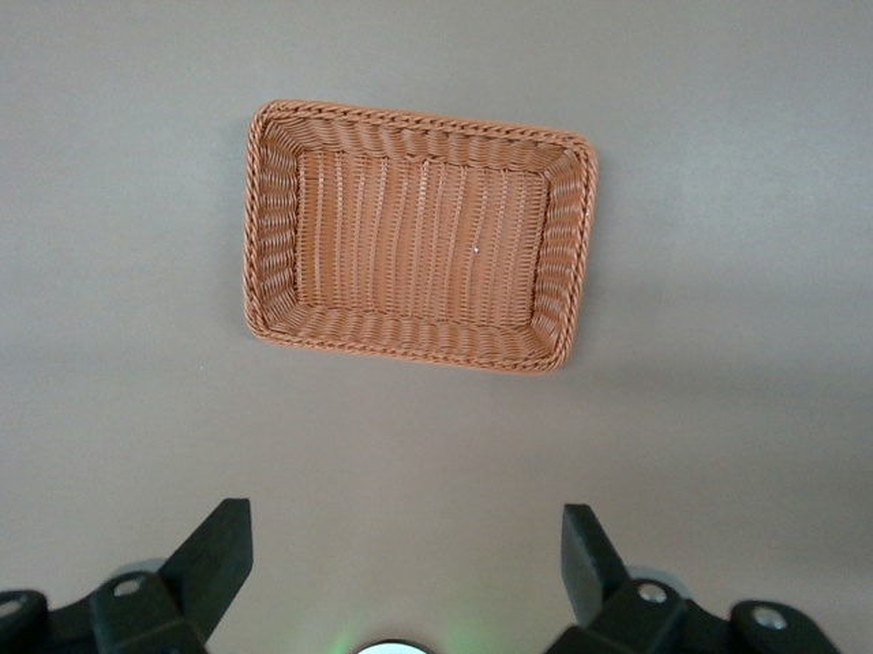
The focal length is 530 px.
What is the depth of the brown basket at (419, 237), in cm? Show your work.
True span: about 34.5 cm
Opposite edges: (245, 217), (585, 256)
Apparent span = sqrt((585 - 245)^2 + (256 - 217)^2) = 342 px
Depth = focal length * true span / apparent span = 530 * 34.5 / 342 = 53.5 cm
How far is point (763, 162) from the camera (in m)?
0.568
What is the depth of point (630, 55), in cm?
54.8
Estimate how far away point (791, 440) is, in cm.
63.3
